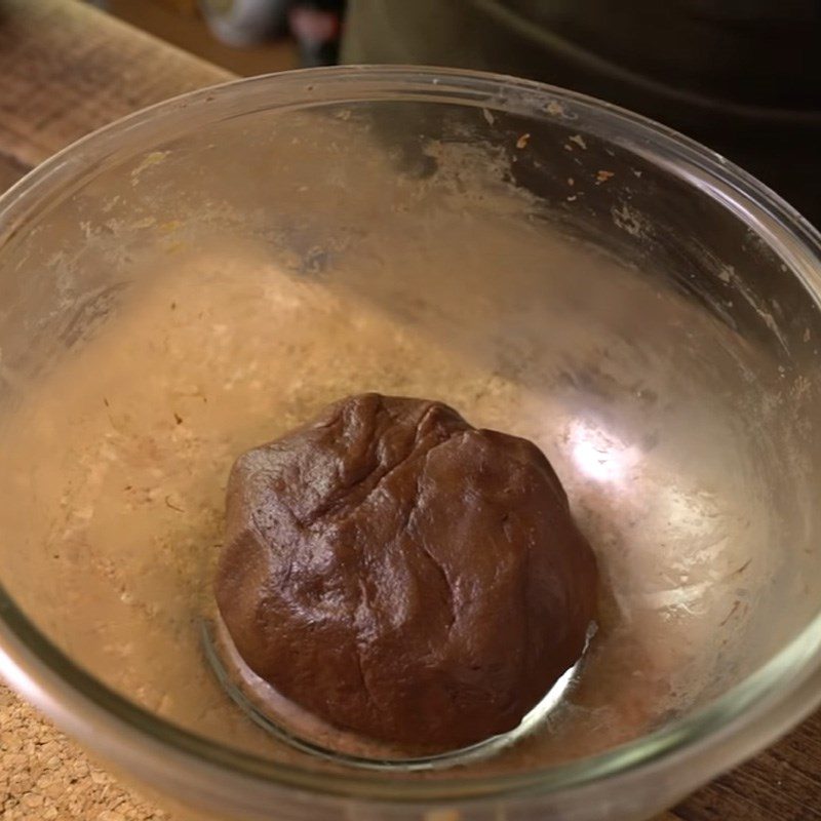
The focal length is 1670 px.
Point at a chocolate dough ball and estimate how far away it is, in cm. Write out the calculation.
Pixel: (403, 572)
Edges: (228, 498), (582, 646)
Size in the image = sqrt((582 - 228)^2 + (646 - 498)^2) = 384 px
Real size: about 11.0 cm
Depth = focal length * real size / size in the image = 1670 * 11.0 / 384 = 47.8 cm
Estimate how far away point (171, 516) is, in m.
0.52
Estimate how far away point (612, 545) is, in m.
0.53
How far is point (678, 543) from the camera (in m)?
0.52
